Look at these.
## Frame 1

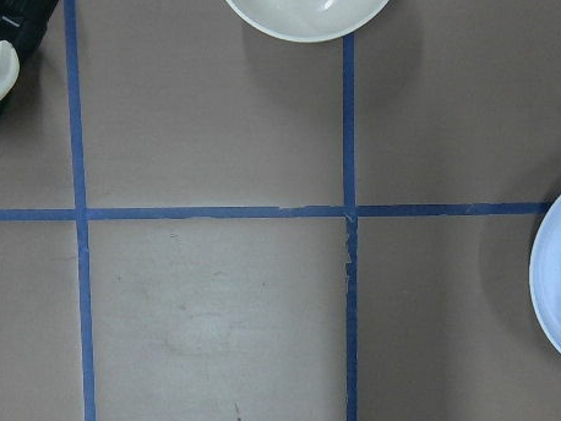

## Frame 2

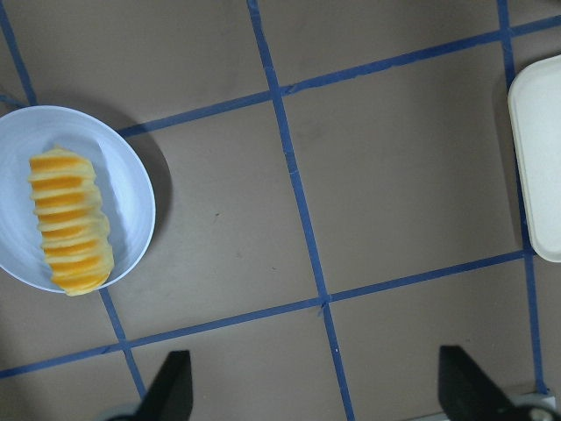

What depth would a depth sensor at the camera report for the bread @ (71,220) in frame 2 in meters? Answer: 0.404
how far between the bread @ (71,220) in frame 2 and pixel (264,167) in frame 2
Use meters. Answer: 0.201
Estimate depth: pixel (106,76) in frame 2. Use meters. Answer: 0.416
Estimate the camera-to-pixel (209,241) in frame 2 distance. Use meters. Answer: 0.460
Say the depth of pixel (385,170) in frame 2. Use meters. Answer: 0.440
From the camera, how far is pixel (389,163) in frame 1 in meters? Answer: 0.497
